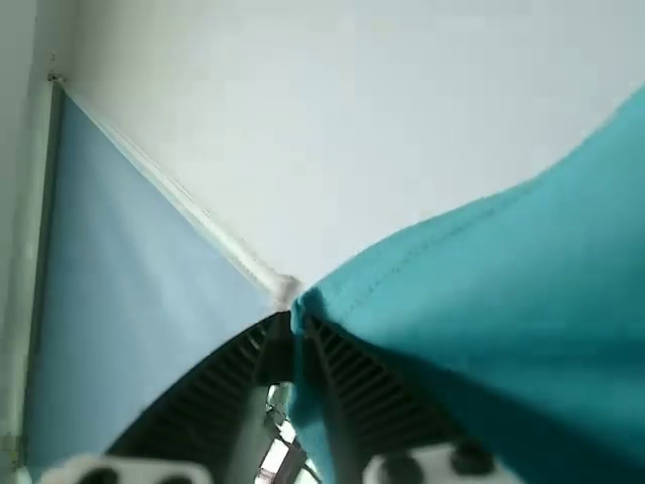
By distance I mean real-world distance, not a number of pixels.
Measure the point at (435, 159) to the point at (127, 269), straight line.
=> The distance from the point at (435, 159) to the point at (127, 269) is 0.632 m.
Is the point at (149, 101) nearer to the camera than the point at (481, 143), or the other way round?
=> Between the point at (149, 101) and the point at (481, 143), the nearer to the camera turns out to be the point at (481, 143).
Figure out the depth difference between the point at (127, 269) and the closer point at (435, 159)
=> The extra depth of the point at (127, 269) over the point at (435, 159) is 0.414 m.
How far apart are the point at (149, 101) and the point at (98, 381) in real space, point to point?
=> Straight-line distance, the point at (149, 101) to the point at (98, 381): 0.589 m.
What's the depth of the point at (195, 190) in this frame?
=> By my estimate, the point at (195, 190) is 0.680 m from the camera.
